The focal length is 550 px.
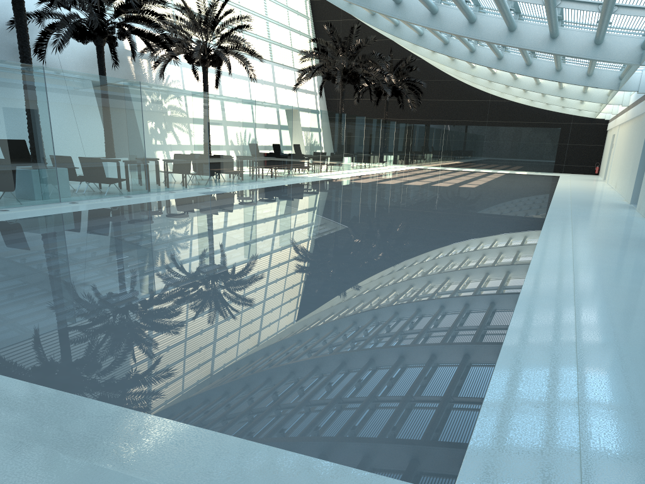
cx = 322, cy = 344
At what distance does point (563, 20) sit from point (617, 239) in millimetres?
5968

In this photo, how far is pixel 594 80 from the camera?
1751 centimetres

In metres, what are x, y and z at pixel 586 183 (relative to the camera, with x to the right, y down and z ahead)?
(12.32, -7.48, 25.61)

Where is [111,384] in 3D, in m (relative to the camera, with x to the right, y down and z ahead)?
(-1.37, 0.26, 3.56)

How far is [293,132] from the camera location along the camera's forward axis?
69.6 feet

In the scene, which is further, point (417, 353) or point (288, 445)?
point (417, 353)

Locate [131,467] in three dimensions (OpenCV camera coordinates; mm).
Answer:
(-920, 595, 2643)

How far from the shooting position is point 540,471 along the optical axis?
276cm

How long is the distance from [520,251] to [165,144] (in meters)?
10.2

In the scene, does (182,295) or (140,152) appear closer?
(182,295)

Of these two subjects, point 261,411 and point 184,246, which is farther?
point 184,246

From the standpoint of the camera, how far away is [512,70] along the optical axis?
60.0 feet

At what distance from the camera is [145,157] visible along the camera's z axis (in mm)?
13987

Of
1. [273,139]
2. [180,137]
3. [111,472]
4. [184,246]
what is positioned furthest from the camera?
[273,139]

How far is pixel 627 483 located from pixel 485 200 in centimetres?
1519

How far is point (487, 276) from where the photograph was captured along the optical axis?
6876 millimetres

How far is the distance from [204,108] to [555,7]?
31.8 feet

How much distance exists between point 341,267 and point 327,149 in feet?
62.2

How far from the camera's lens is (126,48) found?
2187cm

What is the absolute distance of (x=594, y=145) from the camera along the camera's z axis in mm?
34072

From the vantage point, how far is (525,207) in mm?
15058

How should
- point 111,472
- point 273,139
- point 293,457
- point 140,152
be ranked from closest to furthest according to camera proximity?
point 111,472, point 293,457, point 140,152, point 273,139

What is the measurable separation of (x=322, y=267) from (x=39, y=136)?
25.3 feet
